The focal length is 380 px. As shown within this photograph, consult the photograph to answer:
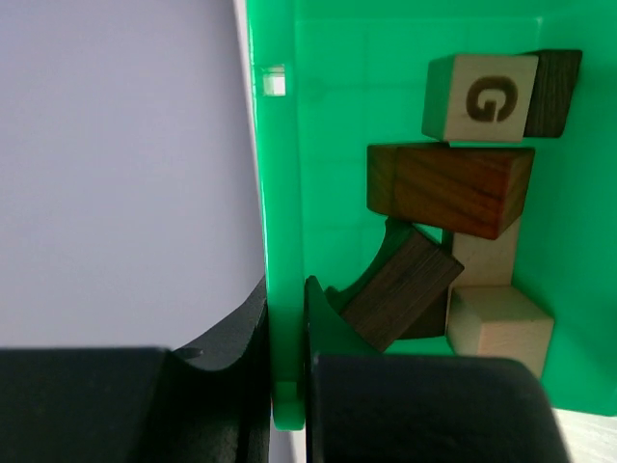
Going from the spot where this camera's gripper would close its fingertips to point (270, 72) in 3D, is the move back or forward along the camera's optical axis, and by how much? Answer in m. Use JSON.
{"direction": "back", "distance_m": 0.072}

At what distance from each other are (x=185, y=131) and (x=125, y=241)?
0.166 meters

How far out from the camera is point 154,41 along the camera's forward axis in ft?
1.650

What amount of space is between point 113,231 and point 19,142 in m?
0.142

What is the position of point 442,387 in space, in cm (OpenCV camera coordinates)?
(1.2, 1.3, 3.2)

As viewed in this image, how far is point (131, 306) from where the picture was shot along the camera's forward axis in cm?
46.8

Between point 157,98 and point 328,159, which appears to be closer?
point 328,159

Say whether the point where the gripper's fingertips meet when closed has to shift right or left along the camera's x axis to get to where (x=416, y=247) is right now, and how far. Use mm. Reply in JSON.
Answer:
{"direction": "right", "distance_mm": 55}

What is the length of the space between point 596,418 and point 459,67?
17.2cm

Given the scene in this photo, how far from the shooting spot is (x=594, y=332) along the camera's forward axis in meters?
0.149

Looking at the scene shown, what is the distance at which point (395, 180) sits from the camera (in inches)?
6.66

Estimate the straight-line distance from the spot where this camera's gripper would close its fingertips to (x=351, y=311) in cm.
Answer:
4.0

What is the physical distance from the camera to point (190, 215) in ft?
1.656

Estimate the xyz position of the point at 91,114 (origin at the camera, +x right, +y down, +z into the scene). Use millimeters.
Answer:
(-268, -149, 464)

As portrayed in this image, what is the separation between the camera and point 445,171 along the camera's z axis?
159 mm

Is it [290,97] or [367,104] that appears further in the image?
[367,104]

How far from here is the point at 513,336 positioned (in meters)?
0.166

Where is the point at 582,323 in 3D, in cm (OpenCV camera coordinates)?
(11.4, 3.7, 15.4)

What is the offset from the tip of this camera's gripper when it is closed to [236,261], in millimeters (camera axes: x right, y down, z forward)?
(-92, 21, 377)

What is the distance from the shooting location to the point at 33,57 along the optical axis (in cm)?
44.3

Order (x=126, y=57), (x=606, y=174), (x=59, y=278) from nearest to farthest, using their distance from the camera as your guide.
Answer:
(x=606, y=174) < (x=59, y=278) < (x=126, y=57)

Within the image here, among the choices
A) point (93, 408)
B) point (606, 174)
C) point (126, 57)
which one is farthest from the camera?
point (126, 57)

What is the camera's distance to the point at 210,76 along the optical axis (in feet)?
1.739

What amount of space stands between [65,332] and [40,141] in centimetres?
22.6

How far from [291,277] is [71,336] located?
45.3 centimetres

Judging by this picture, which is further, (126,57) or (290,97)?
(126,57)

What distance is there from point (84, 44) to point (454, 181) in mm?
508
